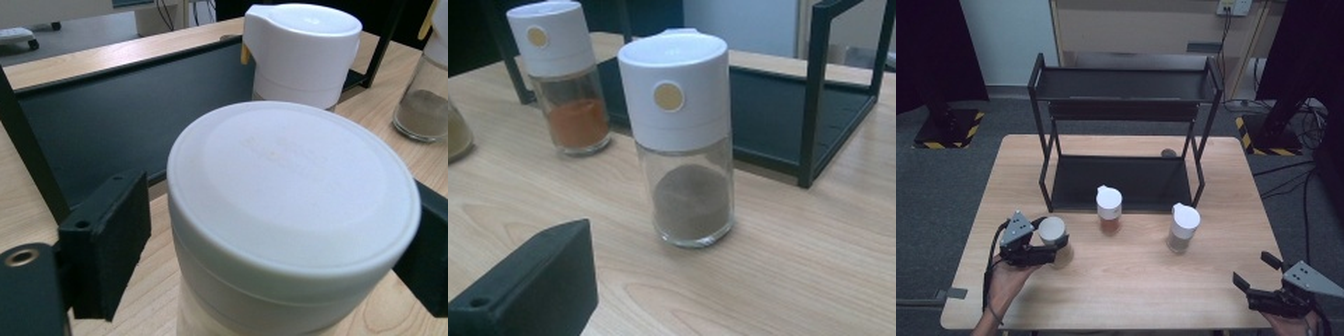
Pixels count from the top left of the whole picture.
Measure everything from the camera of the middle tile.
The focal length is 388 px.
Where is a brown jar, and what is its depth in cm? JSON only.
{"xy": [685, 132], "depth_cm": 22.1}
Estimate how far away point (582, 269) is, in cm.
8.6
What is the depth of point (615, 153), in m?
0.41
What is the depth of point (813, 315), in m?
0.23
